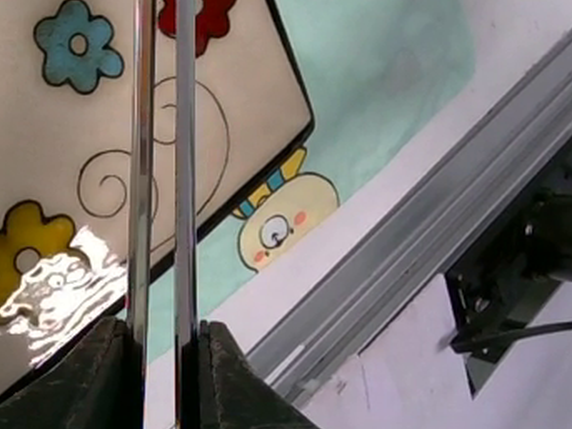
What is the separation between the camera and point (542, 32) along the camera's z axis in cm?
51.5

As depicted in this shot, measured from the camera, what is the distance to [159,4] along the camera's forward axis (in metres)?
0.274

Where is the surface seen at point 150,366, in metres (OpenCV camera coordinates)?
(-0.064, 0.072, 0.301)

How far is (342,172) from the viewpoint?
0.380 meters

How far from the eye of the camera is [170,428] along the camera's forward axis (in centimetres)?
31.7

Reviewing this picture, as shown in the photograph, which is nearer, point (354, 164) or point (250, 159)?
point (250, 159)

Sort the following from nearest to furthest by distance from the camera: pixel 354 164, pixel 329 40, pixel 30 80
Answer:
pixel 30 80 → pixel 329 40 → pixel 354 164

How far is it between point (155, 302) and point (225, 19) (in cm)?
13.0

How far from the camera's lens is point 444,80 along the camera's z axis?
437 mm

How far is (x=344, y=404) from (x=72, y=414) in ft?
1.106

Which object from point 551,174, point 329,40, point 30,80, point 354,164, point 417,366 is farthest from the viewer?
point 551,174

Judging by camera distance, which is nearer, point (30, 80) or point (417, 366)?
point (30, 80)

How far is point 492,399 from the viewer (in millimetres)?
537

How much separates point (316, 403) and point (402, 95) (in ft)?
0.619

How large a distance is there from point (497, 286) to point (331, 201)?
0.194 metres

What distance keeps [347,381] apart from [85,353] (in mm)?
308

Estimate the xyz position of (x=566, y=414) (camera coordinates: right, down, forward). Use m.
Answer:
(0.259, 0.188, 0.639)

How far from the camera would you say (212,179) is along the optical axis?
0.296 m

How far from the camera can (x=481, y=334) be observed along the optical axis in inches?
19.40

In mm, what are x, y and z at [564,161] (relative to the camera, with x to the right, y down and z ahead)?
(214, -40, 548)

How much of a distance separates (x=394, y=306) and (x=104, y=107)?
240mm

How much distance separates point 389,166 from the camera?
40.9cm

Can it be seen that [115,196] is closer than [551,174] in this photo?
Yes
